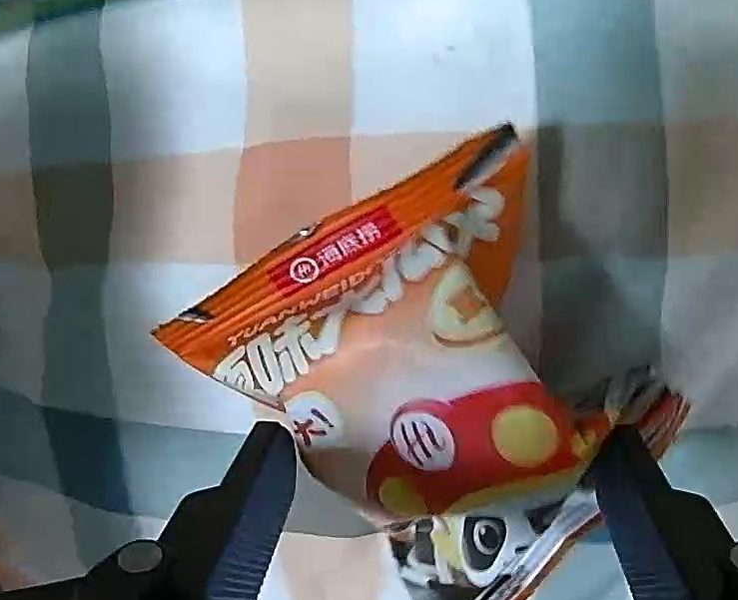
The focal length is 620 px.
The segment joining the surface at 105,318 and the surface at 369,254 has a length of 84 millimetres.
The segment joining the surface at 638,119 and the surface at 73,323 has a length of 148 millimetres.
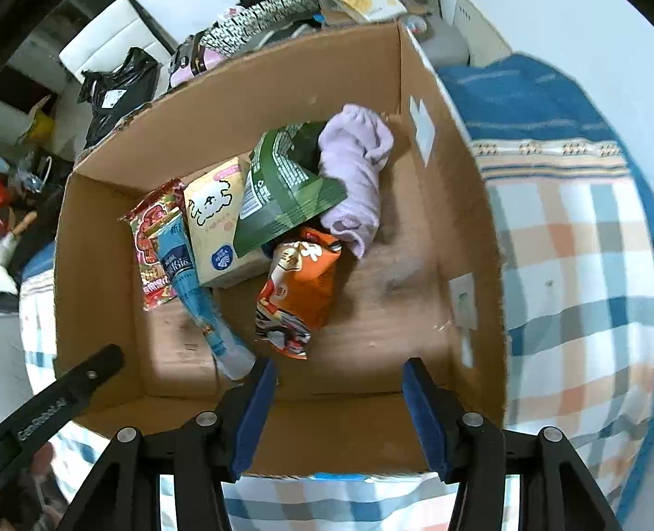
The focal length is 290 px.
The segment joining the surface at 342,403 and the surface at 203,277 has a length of 145 millimetres.
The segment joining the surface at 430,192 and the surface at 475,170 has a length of 83 millimetres.
